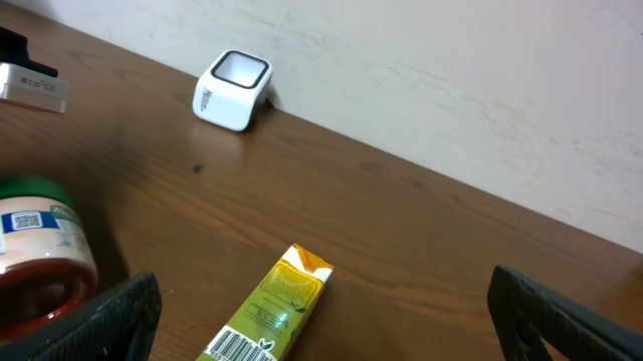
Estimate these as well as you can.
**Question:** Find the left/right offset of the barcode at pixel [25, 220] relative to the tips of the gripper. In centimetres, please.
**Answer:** Something like 17.4 centimetres left.

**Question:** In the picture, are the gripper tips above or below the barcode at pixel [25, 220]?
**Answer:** In the picture, the gripper tips are below the barcode at pixel [25, 220].

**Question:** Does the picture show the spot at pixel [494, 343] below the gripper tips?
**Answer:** Yes.

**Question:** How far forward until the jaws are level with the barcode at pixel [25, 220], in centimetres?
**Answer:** About 9.1 centimetres.

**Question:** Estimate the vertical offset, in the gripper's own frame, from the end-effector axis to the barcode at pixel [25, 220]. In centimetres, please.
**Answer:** It's 3.0 centimetres down in the gripper's frame.

